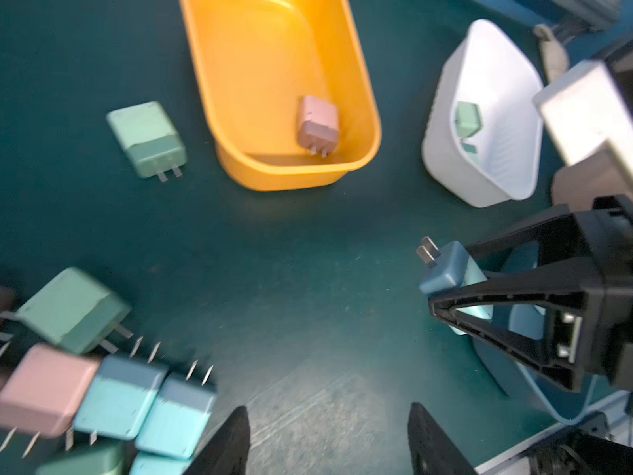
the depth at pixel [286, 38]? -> 12.8 inches.
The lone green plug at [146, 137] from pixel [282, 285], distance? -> 6.5 inches.
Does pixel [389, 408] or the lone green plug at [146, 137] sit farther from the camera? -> Pixel [389, 408].
